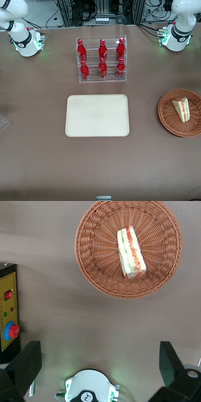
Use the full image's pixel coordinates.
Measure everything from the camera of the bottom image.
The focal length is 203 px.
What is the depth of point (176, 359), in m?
0.121
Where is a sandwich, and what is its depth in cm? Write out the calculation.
Position in the image: (131, 253)
Opposite edges: (119, 256), (140, 249)
Span in pixels = sqrt((140 - 119)^2 + (256 - 249)^2) = 22 px
Physical span: about 5.4 cm
Depth = focal length * physical span / span in pixels = 203 * 5.4 / 22 = 49.8 cm
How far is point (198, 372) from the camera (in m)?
0.104
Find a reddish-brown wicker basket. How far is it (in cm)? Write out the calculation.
Position in the image: (95, 220)
Opposite edges: (75, 244), (181, 244)
Span in pixels = 181 - 75 = 106 px
Physical span: about 28.8 cm
Depth = focal length * physical span / span in pixels = 203 * 28.8 / 106 = 55.2 cm
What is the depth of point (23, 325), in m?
0.700
